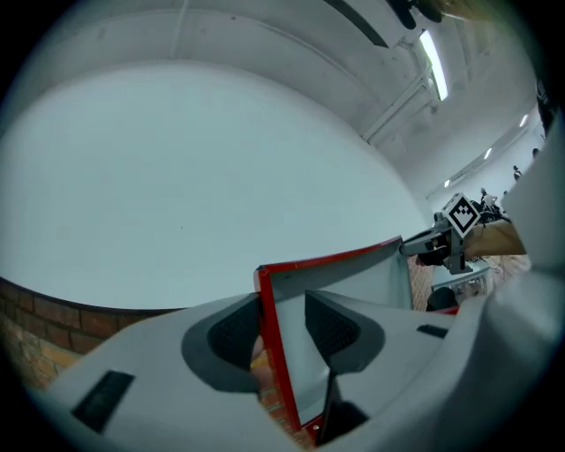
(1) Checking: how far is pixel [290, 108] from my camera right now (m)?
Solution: The camera is 0.628 meters from pixel [290, 108].
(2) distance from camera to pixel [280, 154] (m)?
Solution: Its depth is about 0.348 meters.
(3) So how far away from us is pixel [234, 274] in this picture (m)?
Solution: Close to 0.172 meters.
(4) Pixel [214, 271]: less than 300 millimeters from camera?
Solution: yes
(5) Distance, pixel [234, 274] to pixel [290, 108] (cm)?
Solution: Roughly 89.3 centimeters in a straight line.
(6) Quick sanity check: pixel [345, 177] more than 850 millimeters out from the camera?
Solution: no
